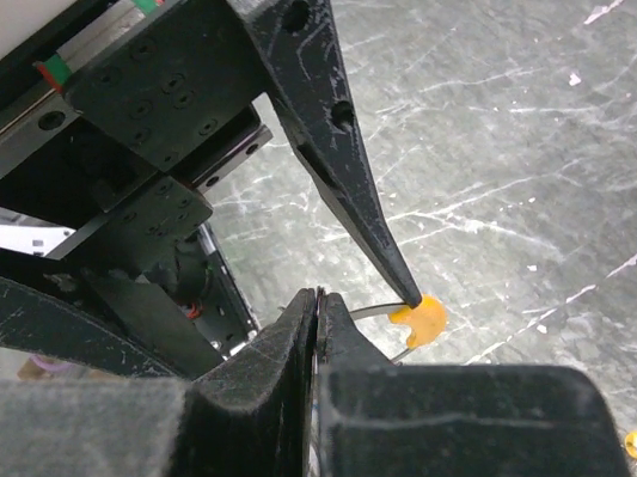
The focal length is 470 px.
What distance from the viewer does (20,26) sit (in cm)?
9.7

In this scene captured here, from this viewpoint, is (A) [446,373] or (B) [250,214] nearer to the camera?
(A) [446,373]

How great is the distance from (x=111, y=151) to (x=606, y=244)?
44.7cm

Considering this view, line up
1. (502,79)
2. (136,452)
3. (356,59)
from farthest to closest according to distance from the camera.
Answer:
(356,59) → (502,79) → (136,452)

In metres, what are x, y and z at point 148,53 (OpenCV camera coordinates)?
(-0.037, -0.040, 0.103)

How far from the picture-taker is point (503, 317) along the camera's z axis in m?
0.455

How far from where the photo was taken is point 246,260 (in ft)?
1.892

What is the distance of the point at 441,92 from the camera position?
52.9 centimetres

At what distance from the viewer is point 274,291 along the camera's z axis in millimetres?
554

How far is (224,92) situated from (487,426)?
4.68 inches

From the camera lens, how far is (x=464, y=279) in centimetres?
47.7

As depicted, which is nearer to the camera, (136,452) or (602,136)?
(136,452)

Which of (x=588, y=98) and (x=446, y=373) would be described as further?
(x=588, y=98)

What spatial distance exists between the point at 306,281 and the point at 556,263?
0.264 m

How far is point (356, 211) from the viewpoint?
5.76 inches

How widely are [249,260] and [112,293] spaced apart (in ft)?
1.391

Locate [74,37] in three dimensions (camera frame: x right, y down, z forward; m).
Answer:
(-0.051, -0.042, 0.101)

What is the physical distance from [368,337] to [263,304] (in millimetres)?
133

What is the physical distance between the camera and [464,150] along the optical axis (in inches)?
19.89

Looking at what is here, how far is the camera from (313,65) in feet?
0.378

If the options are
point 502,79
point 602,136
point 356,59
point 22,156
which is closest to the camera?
point 22,156

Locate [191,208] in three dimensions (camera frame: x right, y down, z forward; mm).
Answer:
(-46, -11, 173)

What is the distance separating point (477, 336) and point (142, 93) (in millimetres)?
422
